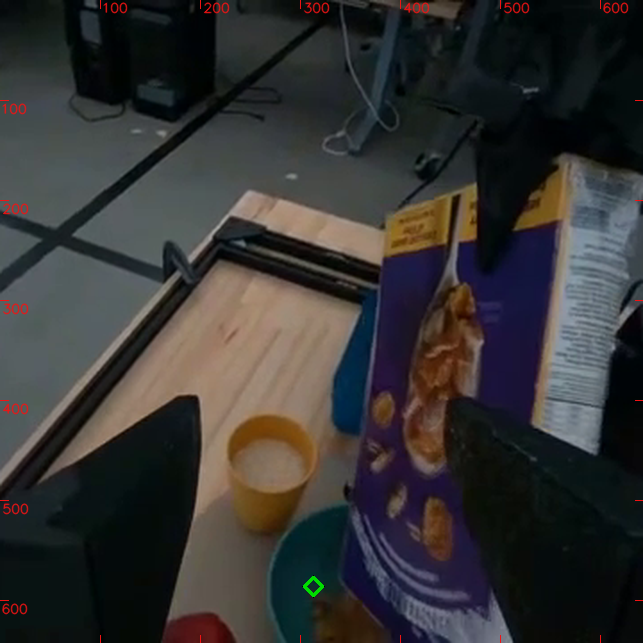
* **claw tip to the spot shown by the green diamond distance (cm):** 43.7
